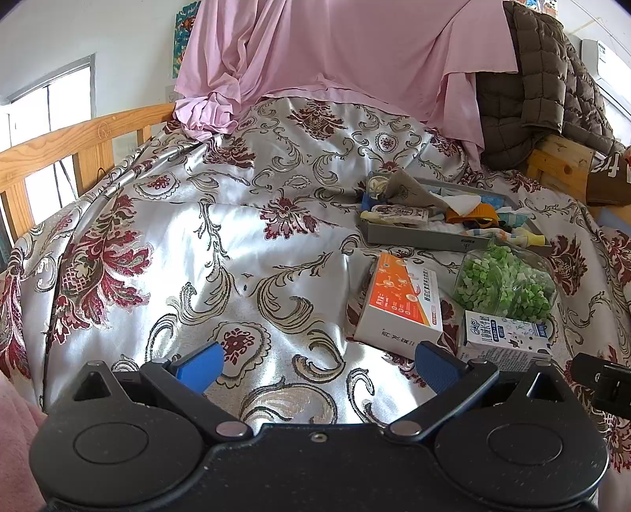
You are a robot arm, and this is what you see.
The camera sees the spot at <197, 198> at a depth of 40.4cm.
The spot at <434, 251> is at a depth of 46.0cm.
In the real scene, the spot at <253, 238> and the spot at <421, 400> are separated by 27.1cm, point to point.
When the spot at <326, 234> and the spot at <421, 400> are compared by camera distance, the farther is the spot at <326, 234>.
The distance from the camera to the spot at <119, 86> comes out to 101.8cm.
